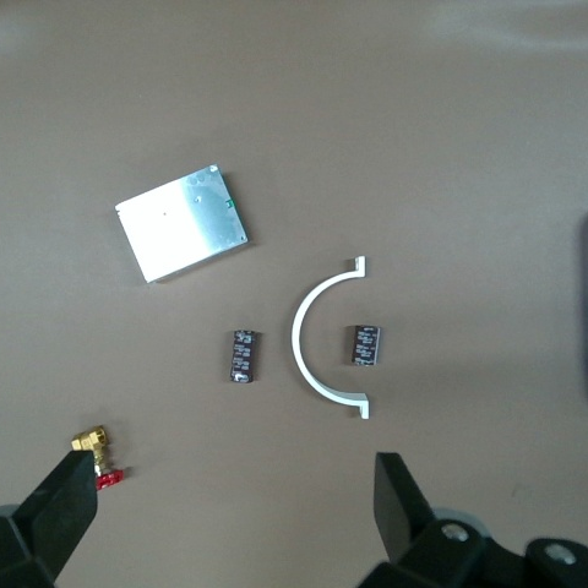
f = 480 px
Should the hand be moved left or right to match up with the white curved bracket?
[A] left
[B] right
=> B
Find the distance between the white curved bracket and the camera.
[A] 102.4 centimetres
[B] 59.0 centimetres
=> B
